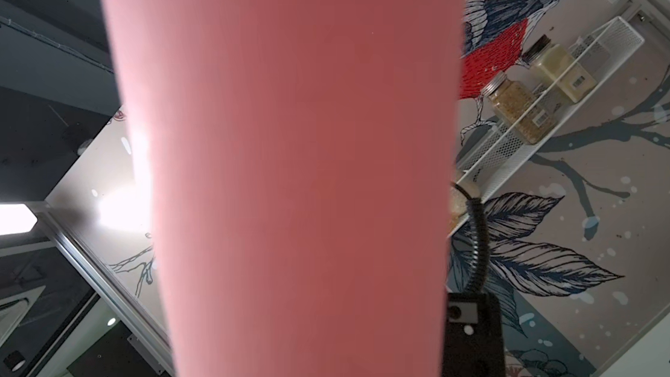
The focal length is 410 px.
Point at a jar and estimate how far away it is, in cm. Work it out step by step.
Location: (548, 58)
Opposite edges: (533, 44), (584, 95)
Size in the image = √((584 - 533)² + (95 - 44)²) = 72 px
Physical size ≈ 10.4 cm
Depth = focal length × physical size / size in the image = 410 × 10.4 / 72 = 59.2 cm
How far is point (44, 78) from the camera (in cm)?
255.5
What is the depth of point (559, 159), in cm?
72.8
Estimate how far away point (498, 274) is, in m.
0.754
